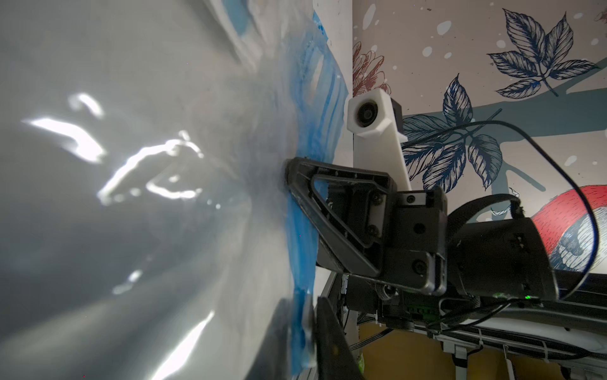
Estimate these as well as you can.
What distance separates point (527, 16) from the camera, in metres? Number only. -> 0.496
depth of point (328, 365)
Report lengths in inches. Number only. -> 2.4
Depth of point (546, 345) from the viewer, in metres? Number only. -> 0.548
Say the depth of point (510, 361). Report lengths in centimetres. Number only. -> 54.2
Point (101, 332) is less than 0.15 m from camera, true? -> Yes.
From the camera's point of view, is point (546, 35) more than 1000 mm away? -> No.
